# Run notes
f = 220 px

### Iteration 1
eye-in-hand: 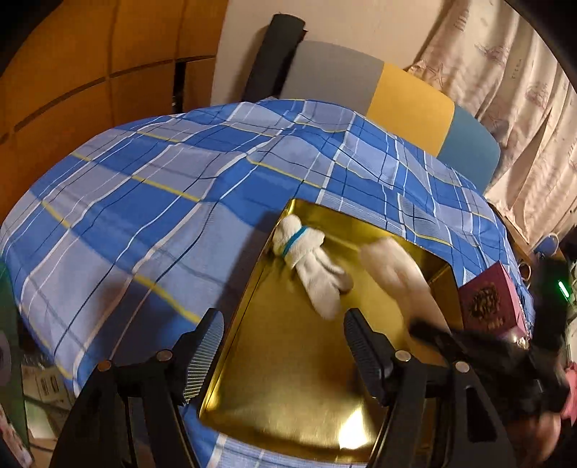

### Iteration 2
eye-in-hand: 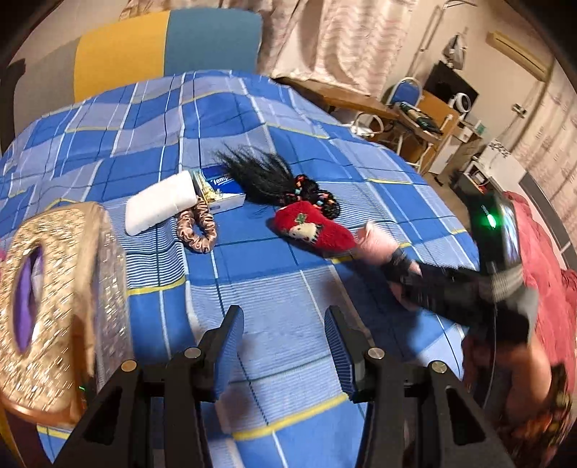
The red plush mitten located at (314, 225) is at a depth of 25.9 centimeters.
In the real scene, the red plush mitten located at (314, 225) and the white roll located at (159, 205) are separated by 18.7 centimeters, point to point.
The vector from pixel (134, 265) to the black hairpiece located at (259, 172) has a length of 19.3 centimeters.
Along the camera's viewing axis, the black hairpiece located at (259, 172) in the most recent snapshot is 27.9 centimeters out.
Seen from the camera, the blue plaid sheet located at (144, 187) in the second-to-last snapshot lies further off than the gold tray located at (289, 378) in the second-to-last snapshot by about 12.4 centimeters.
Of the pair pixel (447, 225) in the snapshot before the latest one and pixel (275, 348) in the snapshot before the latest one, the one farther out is pixel (447, 225) in the snapshot before the latest one.
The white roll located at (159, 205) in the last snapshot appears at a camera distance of 22.8 centimeters.
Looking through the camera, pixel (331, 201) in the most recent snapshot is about 30.0 centimeters away.
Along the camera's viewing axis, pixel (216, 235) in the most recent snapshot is 25.3 centimeters out.
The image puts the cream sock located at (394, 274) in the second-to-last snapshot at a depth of 19.6 centimeters.
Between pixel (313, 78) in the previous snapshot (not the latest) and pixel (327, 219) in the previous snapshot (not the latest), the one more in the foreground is pixel (327, 219) in the previous snapshot (not the latest).
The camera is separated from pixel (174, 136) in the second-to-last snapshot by 44.0 centimeters.
